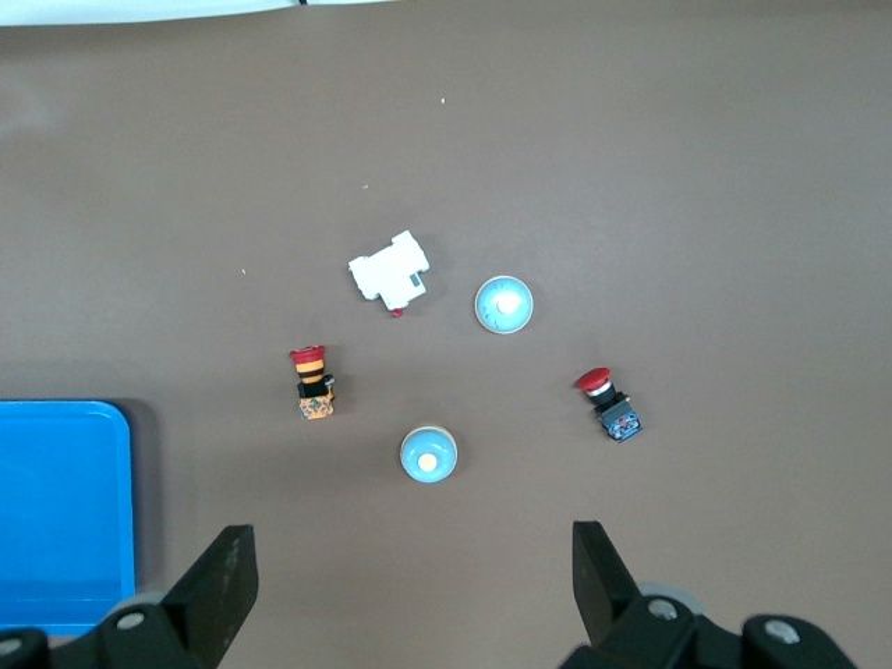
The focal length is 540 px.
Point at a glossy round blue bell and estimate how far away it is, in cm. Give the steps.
Pixel: (503, 303)
Edge pixels: (475, 305), (533, 305)
Apparent size = 533 - 475 = 58 px
Real size ≈ 6.1 cm
Depth = focal length × real size / apparent size = 540 × 6.1 / 58 = 56.8 cm
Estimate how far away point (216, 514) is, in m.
0.62
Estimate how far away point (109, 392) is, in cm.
61.3
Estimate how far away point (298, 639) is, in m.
0.63
